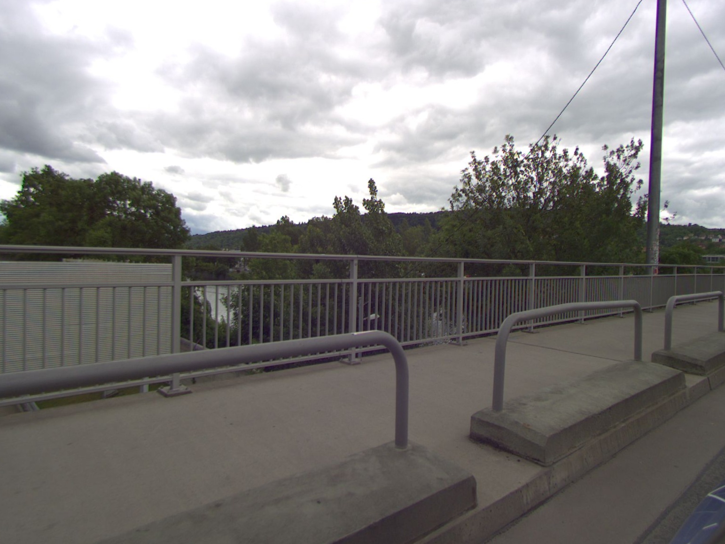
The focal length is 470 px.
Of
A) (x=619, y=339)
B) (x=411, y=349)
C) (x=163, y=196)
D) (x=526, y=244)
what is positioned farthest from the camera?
(x=163, y=196)

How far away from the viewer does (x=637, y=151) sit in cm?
1699

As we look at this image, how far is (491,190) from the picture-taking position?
52.4 feet

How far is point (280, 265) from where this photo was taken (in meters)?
37.8

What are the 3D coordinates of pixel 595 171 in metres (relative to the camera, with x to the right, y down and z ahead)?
(7.76, -3.23, 15.78)

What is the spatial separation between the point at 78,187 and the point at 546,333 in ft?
141

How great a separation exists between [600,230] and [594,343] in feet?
26.8

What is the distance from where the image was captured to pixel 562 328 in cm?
930

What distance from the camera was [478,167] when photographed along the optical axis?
683 inches

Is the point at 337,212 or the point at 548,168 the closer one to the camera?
the point at 548,168

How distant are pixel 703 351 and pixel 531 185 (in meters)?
13.4

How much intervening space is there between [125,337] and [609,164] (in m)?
19.3

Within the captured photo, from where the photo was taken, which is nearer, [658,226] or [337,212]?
[658,226]

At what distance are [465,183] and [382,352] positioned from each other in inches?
473

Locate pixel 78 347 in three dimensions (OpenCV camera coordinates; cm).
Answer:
(-1062, 271, 1718)

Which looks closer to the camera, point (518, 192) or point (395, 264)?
point (518, 192)

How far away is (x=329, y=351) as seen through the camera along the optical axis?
81.9 ft

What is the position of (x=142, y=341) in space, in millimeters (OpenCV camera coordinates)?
(-8905, 2696, 18616)

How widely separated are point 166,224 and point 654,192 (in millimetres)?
37939

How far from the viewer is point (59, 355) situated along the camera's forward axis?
55.1ft

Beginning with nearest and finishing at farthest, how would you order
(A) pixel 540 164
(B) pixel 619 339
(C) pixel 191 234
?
(B) pixel 619 339 < (A) pixel 540 164 < (C) pixel 191 234

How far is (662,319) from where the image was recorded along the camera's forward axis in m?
11.4

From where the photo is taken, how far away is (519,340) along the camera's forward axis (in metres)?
7.68
